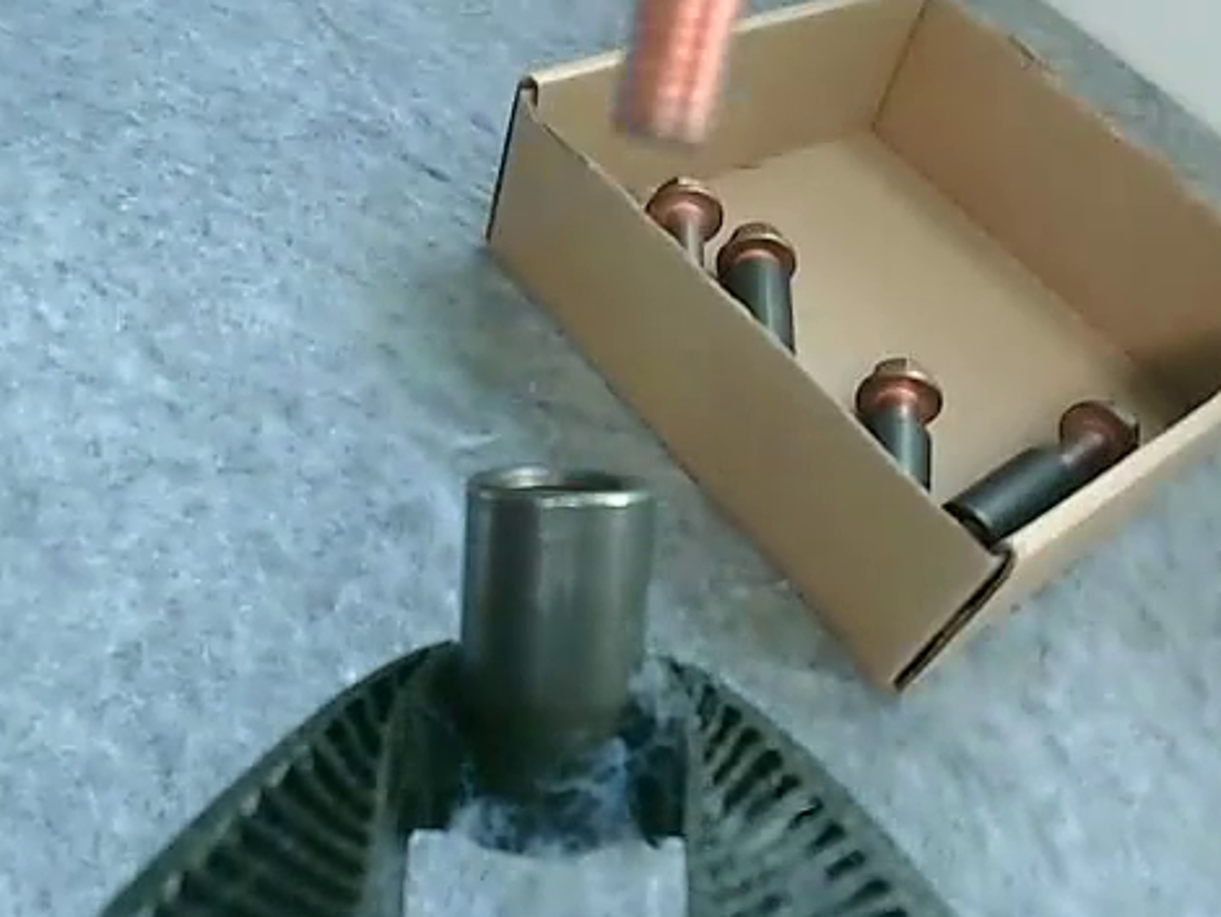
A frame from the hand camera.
> will need to grip the dark sleeve at (x=562, y=601), how wide is it
1.7 cm
> How long do you think the dark sleeve at (x=562, y=601) is?
2.9 cm
> How much is the distance from the box at (x=1105, y=224) to the dark sleeve at (x=562, y=601)?
27.3 cm
> Which one is closer up, the dark sleeve at (x=562, y=601) or the box at (x=1105, y=224)?
The dark sleeve
